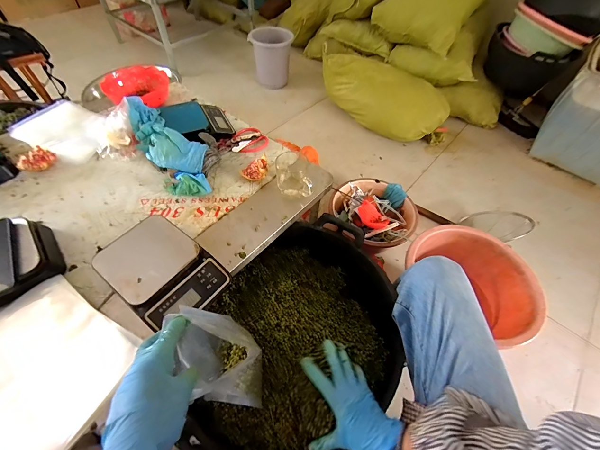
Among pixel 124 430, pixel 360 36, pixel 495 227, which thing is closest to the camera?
pixel 124 430

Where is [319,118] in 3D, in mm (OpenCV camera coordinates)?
(104, -581, 1472)

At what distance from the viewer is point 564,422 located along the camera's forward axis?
0.320 m

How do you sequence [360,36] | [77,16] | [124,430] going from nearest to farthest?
[124,430] < [360,36] < [77,16]

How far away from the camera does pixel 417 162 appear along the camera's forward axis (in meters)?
1.429

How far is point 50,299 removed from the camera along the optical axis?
47.1 centimetres

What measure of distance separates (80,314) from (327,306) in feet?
1.501

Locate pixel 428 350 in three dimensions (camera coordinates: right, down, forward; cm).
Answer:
(23.0, 22.4, 48.4)

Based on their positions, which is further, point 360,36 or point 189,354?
point 360,36

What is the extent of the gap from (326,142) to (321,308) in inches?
42.08

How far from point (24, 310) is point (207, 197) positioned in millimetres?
374

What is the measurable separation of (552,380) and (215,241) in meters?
1.108

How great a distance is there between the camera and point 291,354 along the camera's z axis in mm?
512

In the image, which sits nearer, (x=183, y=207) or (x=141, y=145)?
(x=183, y=207)

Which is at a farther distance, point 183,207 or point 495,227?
point 495,227

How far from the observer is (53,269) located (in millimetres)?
500

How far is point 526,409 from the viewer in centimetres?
80.3

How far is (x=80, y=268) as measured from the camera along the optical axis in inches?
20.76

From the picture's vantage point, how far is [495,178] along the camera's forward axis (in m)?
1.389

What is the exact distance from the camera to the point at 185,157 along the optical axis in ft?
2.138

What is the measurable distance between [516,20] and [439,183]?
0.905 meters

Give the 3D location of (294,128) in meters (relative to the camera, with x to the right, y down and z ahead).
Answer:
(-0.033, -0.535, 1.496)

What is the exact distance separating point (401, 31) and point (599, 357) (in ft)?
5.396
